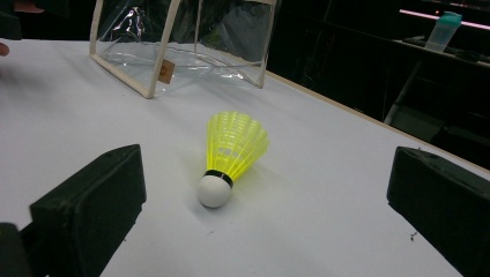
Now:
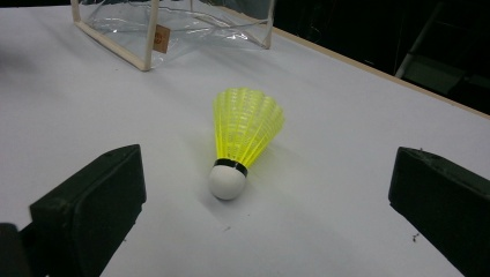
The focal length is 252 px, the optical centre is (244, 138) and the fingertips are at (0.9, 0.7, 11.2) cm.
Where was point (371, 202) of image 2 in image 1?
[353, 217]
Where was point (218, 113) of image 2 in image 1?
[211, 133]
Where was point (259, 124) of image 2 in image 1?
[245, 142]
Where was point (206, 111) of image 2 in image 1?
[200, 134]
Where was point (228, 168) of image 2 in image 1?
[216, 178]
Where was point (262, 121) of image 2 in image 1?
[249, 141]
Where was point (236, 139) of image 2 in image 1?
[224, 154]
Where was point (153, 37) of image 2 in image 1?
[159, 69]
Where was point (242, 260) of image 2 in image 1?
[222, 260]
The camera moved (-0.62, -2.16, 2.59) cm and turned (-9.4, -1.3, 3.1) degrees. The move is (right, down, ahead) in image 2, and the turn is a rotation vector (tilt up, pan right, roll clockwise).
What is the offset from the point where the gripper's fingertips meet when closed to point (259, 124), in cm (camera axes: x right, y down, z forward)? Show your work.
Match in image 1: (245, 142)
Lens distortion: small
With the camera's turn undone = (245, 142) rotated by (9.4, 1.3, -3.1) degrees = (250, 100)
Parallax in y = 100 - 124 = -24 px
Pixels from centre = 100 - 138 = -38 px
Depth = (focal length * move down - pixels from centre * move ahead) / parallax = (252 * (-2.16) - (-38) * 2.59) / (-24) = (-544.32 - (-98.42)) / (-24) = -445.9 / (-24) = 18.6 cm
Right of the camera = (x - centre x) * depth / focal length = (259 - 244) * 18.6 / 252 = 1.1 cm
Down from the camera = (y - centre y) * depth / focal length = (124 - 138) * 18.6 / 252 = -1.0 cm
From the fingertips = (right, down, depth) - fingertips = (1.1, -1.0, 18.6) - (0.9, 0.7, 11.2) = (0.2, -1.7, 7.4) cm
Between the fingers? no
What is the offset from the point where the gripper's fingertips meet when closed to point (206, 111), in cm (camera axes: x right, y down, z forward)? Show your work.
Match in image 1: (200, 134)
Lens distortion: small
With the camera's turn undone = (200, 134) rotated by (9.4, 1.3, -3.1) degrees = (204, 95)
Parallax in y = 95 - 111 = -16 px
Pixels from centre = 95 - 138 = -43 px
Depth = (focal length * move down - pixels from centre * move ahead) / parallax = (252 * (-2.16) - (-43) * 2.59) / (-16) = (-544.32 - (-111.37)) / (-16) = -432.95 / (-16) = 27.1 cm
Right of the camera = (x - centre x) * depth / focal length = (206 - 244) * 27.1 / 252 = -4.1 cm
Down from the camera = (y - centre y) * depth / focal length = (111 - 138) * 27.1 / 252 = -2.9 cm
From the fingertips = (right, down, depth) - fingertips = (-4.1, -2.9, 27.1) - (0.9, 0.7, 11.2) = (-5.0, -3.6, 15.9) cm
Between the fingers? no
